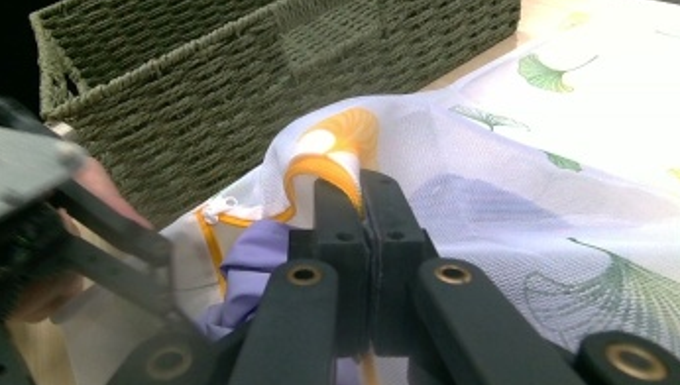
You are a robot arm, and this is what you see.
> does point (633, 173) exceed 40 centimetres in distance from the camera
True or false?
false
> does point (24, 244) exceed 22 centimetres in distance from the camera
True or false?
false
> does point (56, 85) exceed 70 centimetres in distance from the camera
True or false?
false
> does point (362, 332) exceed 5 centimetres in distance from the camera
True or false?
true
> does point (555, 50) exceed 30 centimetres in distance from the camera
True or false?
true
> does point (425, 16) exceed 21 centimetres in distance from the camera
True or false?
true
